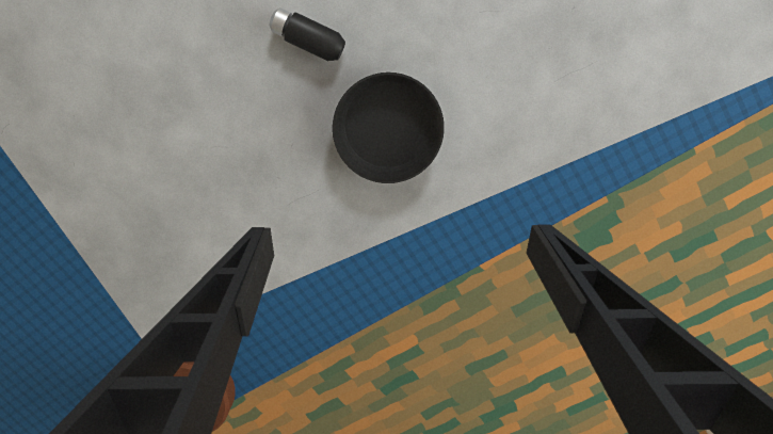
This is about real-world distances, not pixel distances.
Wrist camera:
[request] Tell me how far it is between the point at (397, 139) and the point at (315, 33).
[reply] Approximately 10.2 cm
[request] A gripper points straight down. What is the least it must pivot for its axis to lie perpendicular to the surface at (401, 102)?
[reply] Approximately 0 degrees
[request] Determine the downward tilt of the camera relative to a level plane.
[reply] Approximately 69 degrees
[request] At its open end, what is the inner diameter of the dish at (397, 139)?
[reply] Approximately 8.1 cm
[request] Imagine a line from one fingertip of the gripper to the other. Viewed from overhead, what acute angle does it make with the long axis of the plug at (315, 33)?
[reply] Approximately 25 degrees
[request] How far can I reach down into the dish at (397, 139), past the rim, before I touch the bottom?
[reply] Approximately 2.1 cm
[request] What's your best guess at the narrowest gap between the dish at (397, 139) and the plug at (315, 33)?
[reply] Approximately 2.3 cm
